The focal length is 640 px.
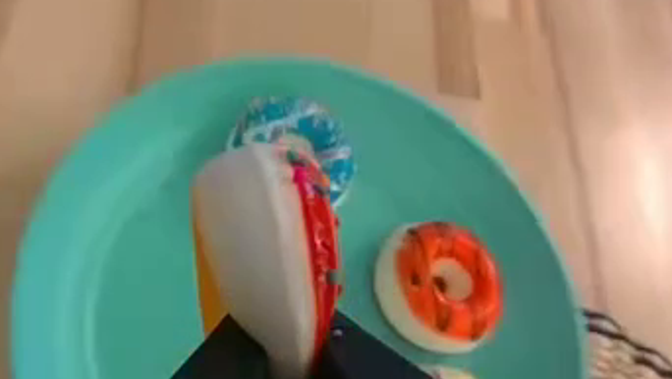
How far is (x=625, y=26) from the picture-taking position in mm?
385

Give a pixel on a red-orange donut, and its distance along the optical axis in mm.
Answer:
(443,279), 239 mm

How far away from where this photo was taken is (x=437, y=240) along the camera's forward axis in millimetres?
243

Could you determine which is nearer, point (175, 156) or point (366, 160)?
point (175, 156)

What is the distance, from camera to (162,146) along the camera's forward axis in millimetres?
226

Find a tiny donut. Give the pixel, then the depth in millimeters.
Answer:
[266, 240], 92 millimeters

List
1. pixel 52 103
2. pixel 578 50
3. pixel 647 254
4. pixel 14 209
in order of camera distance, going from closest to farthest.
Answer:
pixel 14 209 < pixel 52 103 < pixel 647 254 < pixel 578 50

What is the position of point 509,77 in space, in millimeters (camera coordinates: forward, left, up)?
(337, -84, 55)

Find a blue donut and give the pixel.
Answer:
(299, 138)

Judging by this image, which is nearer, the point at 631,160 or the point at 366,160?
the point at 366,160

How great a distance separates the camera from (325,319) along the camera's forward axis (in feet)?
0.298

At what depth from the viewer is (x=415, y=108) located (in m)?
0.264

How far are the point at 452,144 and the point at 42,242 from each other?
0.524ft

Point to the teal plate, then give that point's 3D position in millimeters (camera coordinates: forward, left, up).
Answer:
[109, 309], at (203, 76, -40)

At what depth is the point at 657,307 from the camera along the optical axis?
1.002 feet

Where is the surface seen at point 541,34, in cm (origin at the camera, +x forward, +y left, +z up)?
(35.9, -10.4, 8.0)

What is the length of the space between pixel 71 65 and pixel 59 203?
0.082 metres

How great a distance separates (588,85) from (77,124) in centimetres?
25.7

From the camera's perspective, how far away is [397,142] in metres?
0.262

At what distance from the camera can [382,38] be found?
31.9 centimetres

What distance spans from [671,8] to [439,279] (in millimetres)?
263
